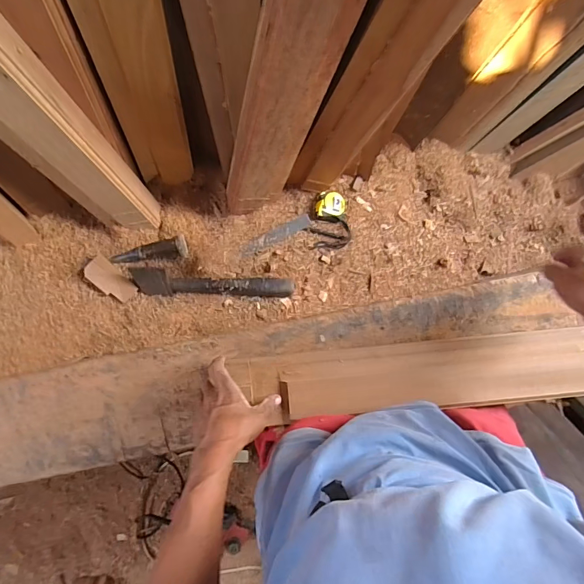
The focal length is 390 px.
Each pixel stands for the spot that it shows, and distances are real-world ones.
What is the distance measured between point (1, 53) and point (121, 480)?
1234 millimetres

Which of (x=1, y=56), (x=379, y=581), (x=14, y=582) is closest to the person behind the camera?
(x=379, y=581)

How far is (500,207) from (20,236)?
3.719 feet

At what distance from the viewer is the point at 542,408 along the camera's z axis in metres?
1.224

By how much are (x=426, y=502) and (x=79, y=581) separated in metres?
1.459

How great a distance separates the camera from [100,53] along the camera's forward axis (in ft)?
1.694

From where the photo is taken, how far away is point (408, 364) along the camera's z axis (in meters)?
0.615

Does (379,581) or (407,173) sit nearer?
(379,581)

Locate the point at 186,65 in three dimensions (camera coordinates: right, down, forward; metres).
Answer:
(-0.166, -0.354, 0.612)

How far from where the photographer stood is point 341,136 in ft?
2.274

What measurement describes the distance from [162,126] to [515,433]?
2.487 ft

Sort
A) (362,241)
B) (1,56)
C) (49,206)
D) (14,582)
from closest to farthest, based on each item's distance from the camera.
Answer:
(1,56) < (49,206) < (362,241) < (14,582)

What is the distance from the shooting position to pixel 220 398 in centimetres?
53.5

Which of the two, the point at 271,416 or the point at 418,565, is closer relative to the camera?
the point at 418,565

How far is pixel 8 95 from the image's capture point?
1.560 feet

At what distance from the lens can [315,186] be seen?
33.78 inches

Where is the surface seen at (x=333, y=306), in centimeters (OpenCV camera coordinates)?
(9.9, 3.6, 93.3)

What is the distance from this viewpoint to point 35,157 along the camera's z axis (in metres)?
0.582

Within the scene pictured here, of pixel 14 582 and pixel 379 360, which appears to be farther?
pixel 14 582

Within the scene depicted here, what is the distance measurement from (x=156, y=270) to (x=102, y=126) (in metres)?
0.282

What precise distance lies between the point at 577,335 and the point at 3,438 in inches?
36.66

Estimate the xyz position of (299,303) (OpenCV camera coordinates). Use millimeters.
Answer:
(17, 26, 889)

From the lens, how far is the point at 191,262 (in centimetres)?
85.6
